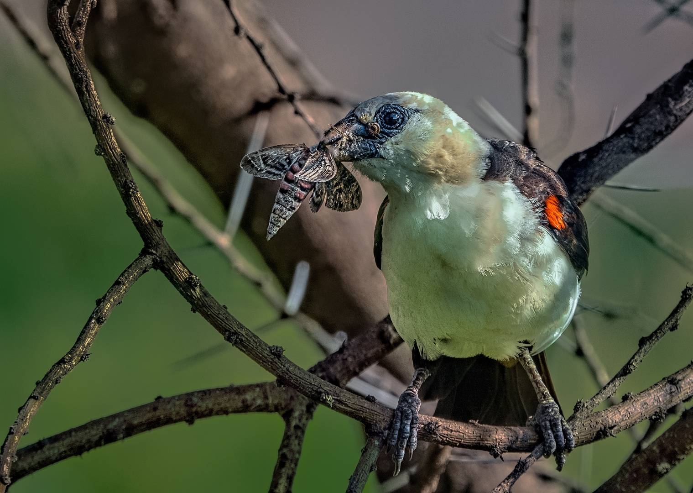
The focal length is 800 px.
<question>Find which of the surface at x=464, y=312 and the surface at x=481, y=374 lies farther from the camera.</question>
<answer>the surface at x=481, y=374</answer>
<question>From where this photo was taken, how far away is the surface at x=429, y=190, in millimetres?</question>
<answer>248 mm</answer>
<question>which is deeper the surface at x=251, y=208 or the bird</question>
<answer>the surface at x=251, y=208</answer>
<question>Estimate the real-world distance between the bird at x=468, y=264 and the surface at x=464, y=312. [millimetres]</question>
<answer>19 mm</answer>
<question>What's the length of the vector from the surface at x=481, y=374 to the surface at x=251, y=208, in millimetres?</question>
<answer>126 mm</answer>
